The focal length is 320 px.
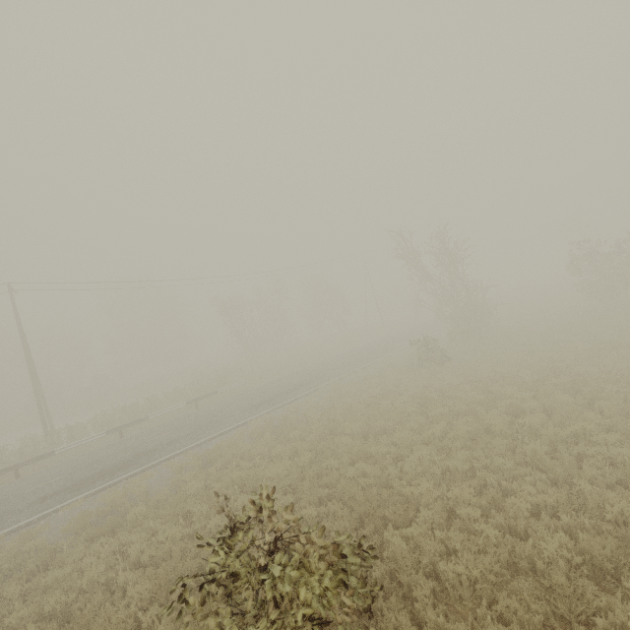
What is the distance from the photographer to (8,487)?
51.2 ft

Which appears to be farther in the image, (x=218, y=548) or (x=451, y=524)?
(x=451, y=524)

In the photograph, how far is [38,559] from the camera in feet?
29.1

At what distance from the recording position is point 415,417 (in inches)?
477

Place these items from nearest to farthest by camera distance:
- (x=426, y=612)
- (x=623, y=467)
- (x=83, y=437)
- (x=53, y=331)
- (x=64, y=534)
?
(x=426, y=612)
(x=623, y=467)
(x=64, y=534)
(x=83, y=437)
(x=53, y=331)

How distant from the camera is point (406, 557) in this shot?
20.7 ft

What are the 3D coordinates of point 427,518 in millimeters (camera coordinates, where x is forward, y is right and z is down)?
(7180, 2569, 4633)

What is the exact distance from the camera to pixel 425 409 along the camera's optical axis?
13641 millimetres

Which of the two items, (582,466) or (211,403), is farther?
(211,403)

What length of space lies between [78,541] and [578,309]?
108 ft

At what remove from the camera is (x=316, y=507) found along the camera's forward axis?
29.3ft

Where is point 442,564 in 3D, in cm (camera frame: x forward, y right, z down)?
(552, 223, 437)

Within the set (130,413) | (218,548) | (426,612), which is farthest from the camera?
(130,413)

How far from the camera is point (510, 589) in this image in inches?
216

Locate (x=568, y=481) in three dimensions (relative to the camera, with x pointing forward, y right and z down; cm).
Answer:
(733, 590, 388)

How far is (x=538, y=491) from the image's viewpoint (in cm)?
736

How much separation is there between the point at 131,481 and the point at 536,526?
14.1 metres

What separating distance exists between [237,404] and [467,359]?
14.9 metres

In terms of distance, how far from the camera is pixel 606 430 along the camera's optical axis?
915cm

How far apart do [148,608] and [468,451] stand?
8.71 metres

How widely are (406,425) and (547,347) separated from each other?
1119 cm

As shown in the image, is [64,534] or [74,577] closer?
[74,577]

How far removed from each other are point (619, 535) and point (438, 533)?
3123 millimetres
